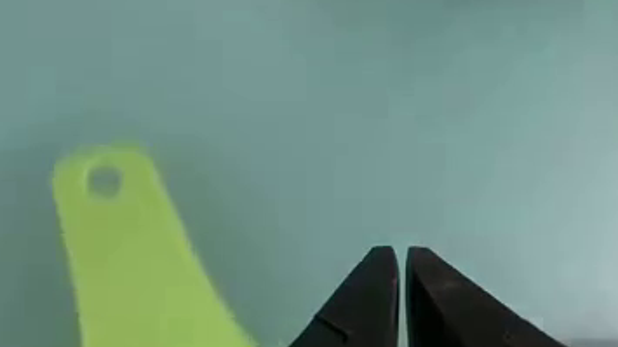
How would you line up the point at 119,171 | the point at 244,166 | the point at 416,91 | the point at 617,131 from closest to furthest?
the point at 119,171 < the point at 244,166 < the point at 416,91 < the point at 617,131

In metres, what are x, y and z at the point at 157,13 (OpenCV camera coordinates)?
(-0.056, -0.060, 0.219)

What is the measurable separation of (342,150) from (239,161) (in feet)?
0.144

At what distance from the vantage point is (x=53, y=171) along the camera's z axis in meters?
0.199

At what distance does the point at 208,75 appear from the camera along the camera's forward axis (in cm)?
22.2

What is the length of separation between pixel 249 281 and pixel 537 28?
0.641 ft

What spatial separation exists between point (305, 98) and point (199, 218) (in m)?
0.065

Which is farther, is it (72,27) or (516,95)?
(516,95)

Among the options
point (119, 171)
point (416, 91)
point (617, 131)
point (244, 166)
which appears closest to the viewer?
point (119, 171)

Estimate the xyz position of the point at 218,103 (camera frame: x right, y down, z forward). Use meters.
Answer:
(-0.034, -0.027, 0.222)

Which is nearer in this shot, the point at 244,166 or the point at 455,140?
the point at 244,166

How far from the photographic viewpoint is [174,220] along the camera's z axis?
0.183 meters

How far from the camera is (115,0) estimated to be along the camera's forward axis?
214mm

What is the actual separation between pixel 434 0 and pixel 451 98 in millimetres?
47

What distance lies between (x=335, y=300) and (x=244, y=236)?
0.140 meters

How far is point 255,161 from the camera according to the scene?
22.4 cm

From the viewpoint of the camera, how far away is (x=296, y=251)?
0.225m

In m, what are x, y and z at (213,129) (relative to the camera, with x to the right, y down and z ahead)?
(-0.036, -0.017, 0.220)

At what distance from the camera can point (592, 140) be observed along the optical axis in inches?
11.40

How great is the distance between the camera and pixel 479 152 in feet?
0.860

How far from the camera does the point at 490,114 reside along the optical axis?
0.267 metres

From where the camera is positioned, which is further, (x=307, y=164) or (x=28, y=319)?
(x=307, y=164)

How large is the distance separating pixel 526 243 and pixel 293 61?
5.51 inches
